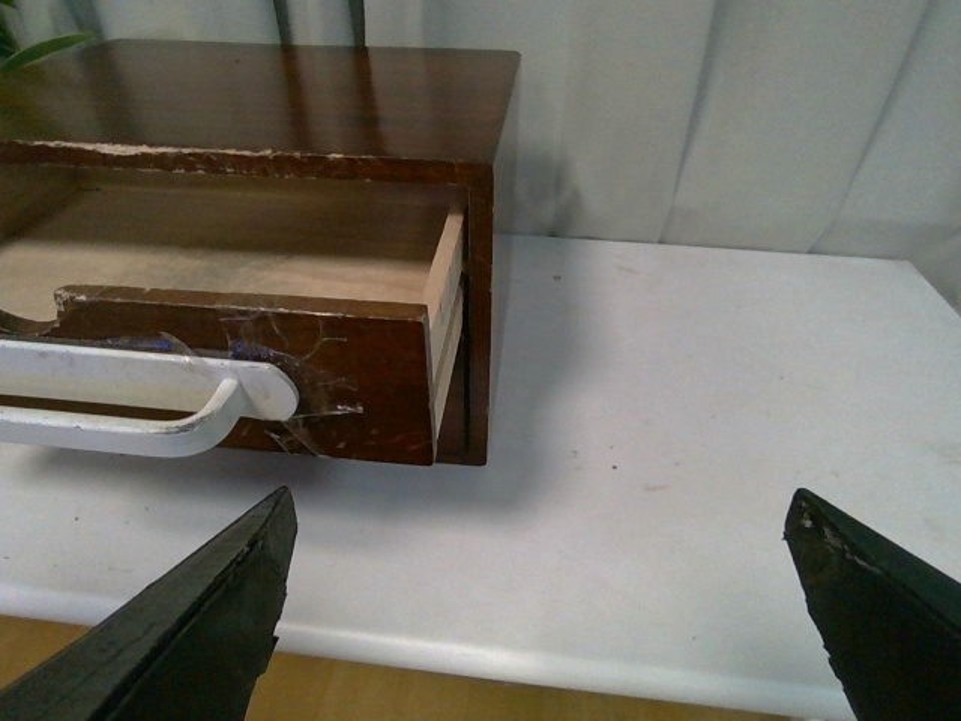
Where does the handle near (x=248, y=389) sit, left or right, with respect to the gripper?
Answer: Left, I think.
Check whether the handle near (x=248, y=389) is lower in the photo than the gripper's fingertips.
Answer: No.
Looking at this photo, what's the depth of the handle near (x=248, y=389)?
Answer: Roughly 9.0in.
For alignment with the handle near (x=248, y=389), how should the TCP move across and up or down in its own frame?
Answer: It's 3.8in to the left and 2.1in down in the gripper's frame.
